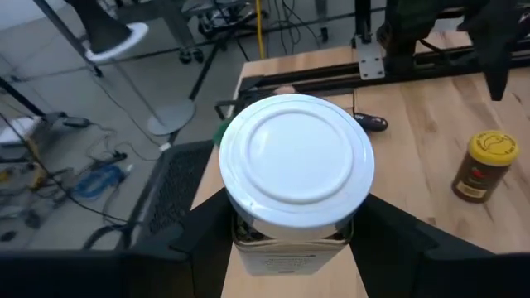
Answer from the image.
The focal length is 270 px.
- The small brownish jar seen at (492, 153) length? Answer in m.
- About 0.110 m
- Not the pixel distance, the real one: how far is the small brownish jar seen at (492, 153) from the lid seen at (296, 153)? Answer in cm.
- About 35.6 cm
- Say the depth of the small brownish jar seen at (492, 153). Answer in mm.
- About 319 mm
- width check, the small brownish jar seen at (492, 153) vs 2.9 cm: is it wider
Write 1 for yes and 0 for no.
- 1
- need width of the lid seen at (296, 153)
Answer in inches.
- About 1.8 in
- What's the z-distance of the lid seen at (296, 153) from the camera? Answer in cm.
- About 7.8 cm
